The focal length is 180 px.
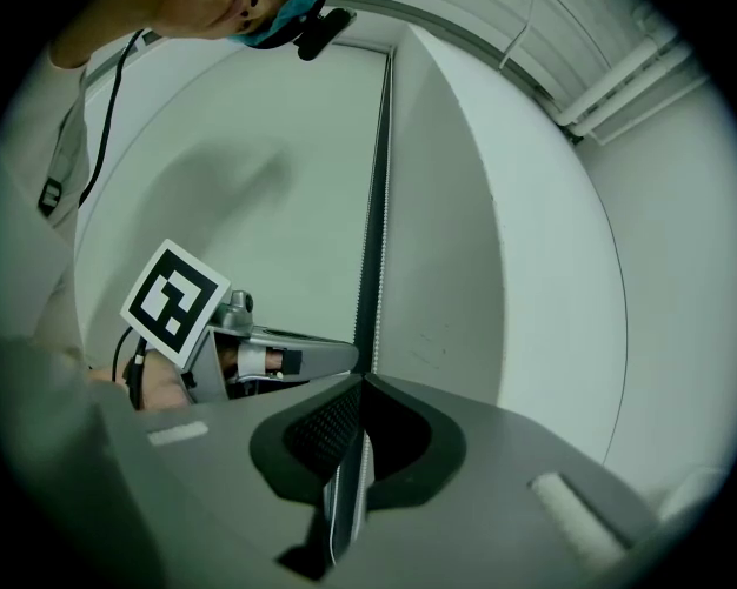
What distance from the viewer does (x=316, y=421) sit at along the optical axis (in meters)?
0.064

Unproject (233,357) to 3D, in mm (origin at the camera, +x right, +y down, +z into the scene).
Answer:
(-103, 49, 114)

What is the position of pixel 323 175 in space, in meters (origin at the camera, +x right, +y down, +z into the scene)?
(-0.078, -0.204, 0.267)

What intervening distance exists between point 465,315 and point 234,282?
0.884 feet

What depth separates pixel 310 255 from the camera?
24.5 centimetres

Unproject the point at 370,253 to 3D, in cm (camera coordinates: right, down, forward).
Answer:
(0.3, -6.3, 26.6)

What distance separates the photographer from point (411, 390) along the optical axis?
0.271 ft

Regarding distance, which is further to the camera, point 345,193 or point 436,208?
point 345,193

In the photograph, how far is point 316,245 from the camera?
24.9cm

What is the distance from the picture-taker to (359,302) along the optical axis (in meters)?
0.253

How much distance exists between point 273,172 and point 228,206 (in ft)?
0.310

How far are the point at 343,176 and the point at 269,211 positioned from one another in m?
0.139

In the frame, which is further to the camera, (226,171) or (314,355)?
(226,171)

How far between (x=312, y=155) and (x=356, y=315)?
0.296m

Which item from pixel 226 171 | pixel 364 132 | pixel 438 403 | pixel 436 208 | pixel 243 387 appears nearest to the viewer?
pixel 438 403

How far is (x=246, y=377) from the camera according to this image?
115mm

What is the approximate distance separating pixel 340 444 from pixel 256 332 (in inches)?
4.01

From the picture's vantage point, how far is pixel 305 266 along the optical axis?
24.1 centimetres

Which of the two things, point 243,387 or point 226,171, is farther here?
point 226,171

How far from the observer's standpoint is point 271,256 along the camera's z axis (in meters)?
0.230

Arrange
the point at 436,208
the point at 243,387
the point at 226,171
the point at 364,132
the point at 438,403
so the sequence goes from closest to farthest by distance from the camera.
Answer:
the point at 438,403 < the point at 243,387 < the point at 436,208 < the point at 226,171 < the point at 364,132

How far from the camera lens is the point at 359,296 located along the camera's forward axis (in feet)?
0.835

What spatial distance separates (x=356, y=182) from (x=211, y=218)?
0.247 metres
